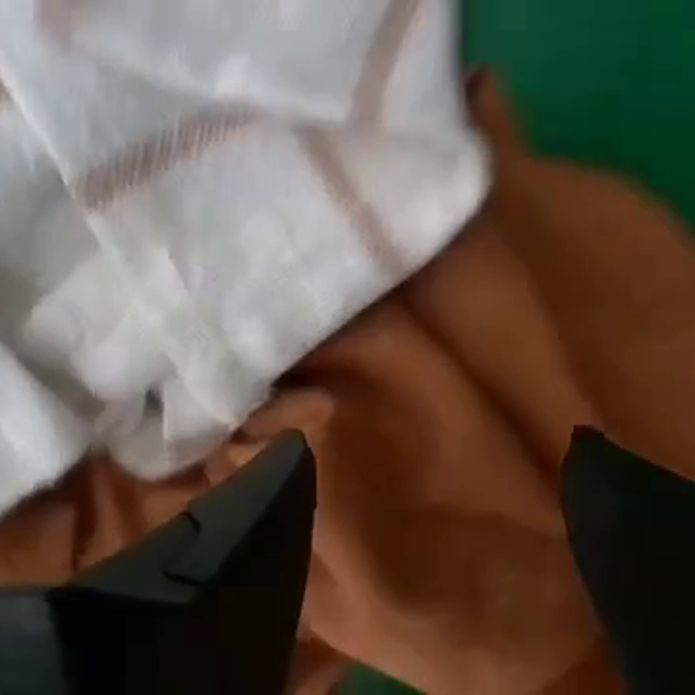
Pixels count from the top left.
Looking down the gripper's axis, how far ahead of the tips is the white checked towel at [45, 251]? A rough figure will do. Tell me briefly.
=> 0.02 m from the fingertips.
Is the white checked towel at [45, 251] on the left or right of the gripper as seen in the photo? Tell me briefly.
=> Left for the white checked towel at [45, 251].
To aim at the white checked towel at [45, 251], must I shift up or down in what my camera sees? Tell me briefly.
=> Camera frame says up.
